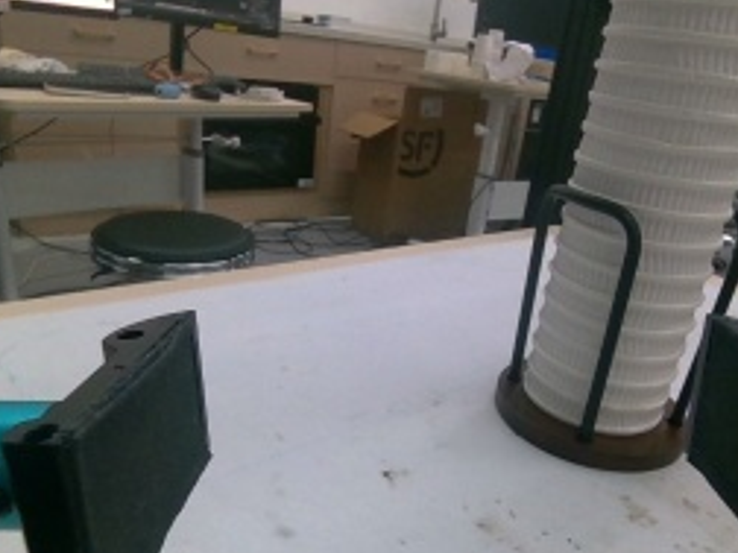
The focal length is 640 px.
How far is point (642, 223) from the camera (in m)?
0.283
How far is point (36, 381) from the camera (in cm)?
32.8
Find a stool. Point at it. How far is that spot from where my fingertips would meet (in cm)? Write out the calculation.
Where the fingertips would meet: at (448, 377), depth ≈ 11.2 cm
Stool: at (150, 244), depth ≈ 118.3 cm
Forward = object depth - fingertip depth = 118.3 - 11.2 = 107.1 cm
Right of the fingertips ≈ -45.3 cm
Down from the fingertips ≈ -18.4 cm
Distance = √(forward² + right² + down²) = √(107.1² + (-45.3)² + (-18.4)²) = 117.7 cm
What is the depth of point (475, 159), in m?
2.766
